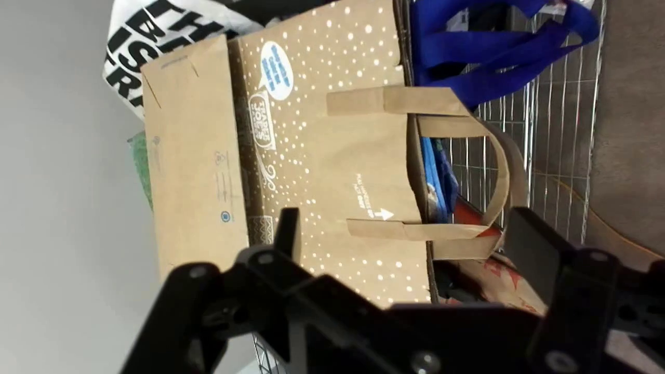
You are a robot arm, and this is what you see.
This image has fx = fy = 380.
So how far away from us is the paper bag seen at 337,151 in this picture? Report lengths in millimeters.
333 millimeters
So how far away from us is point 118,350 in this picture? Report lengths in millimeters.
756 millimeters
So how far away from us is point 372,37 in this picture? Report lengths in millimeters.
286 millimeters
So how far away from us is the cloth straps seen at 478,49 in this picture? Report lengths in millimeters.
325 millimeters
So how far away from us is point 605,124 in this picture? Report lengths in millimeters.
1099 millimeters
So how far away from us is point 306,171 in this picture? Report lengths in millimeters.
360 millimeters
